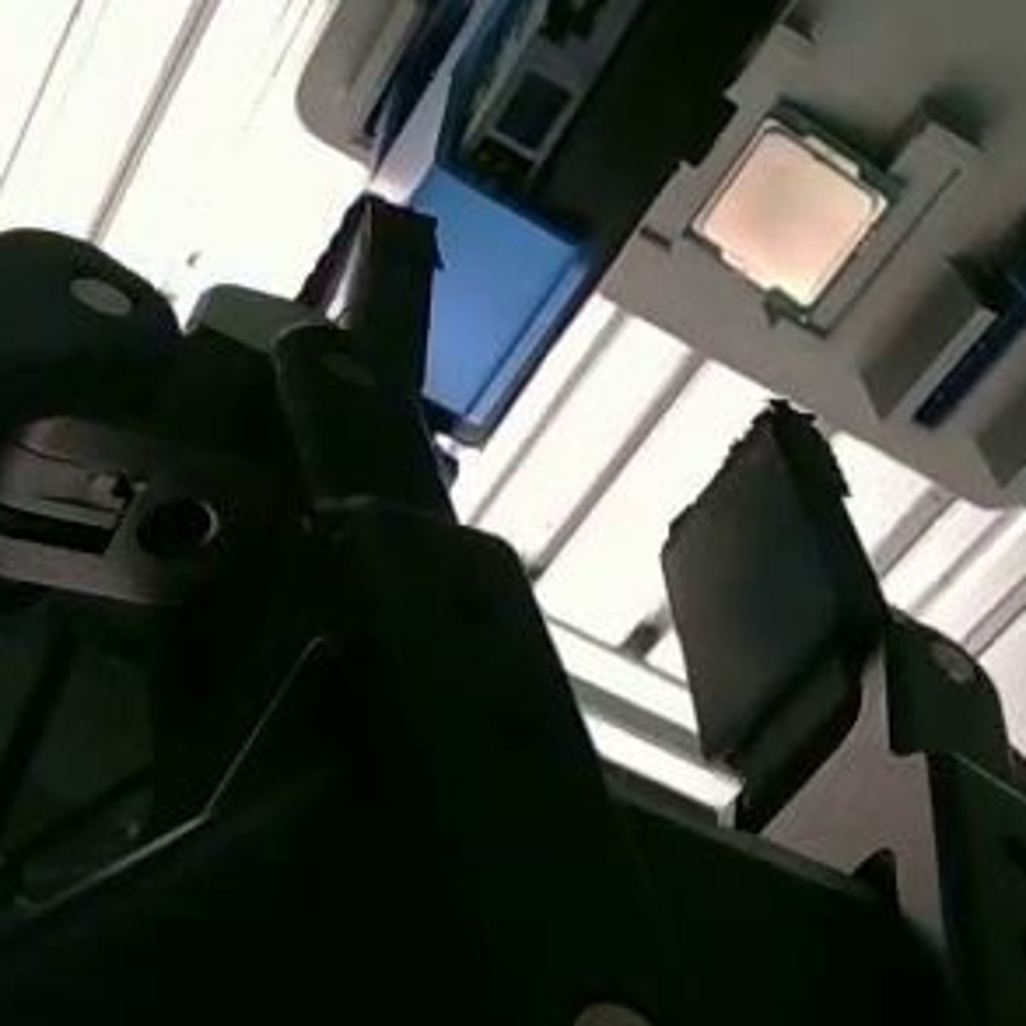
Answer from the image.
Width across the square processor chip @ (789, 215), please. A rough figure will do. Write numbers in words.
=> three centimetres
